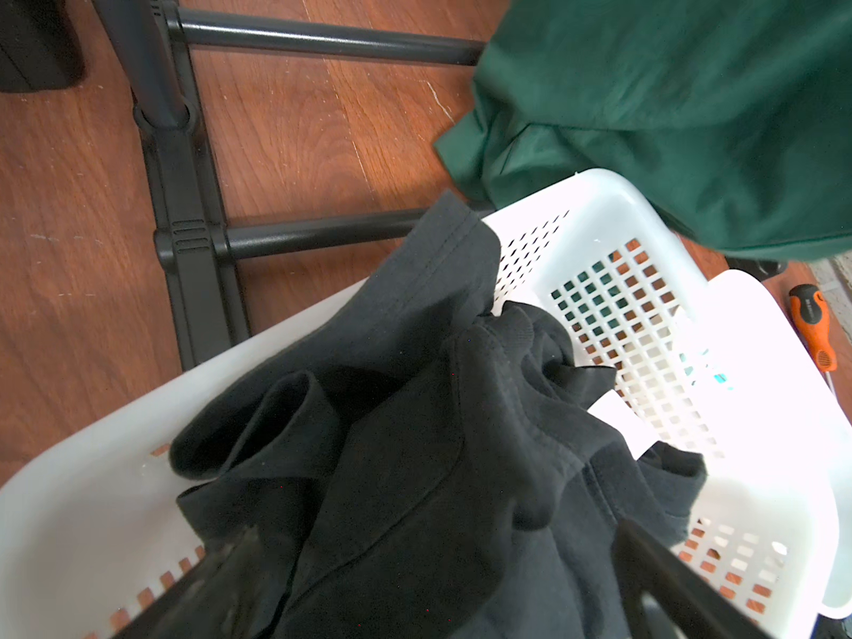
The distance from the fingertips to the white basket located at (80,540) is 11.9 cm.
